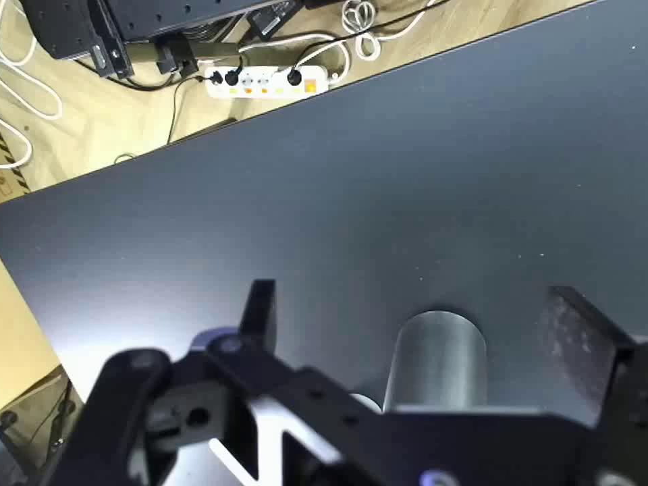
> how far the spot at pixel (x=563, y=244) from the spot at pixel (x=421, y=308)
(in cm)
About 16 centimetres.
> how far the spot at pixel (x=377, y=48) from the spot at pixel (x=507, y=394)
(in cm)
About 96 centimetres.
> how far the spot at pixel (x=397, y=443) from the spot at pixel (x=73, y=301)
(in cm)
About 72 centimetres.
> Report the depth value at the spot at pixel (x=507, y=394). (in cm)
About 57 centimetres.
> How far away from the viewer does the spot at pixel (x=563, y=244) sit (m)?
About 0.48 metres.
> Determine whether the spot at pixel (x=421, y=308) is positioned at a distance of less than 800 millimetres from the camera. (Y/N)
Y.
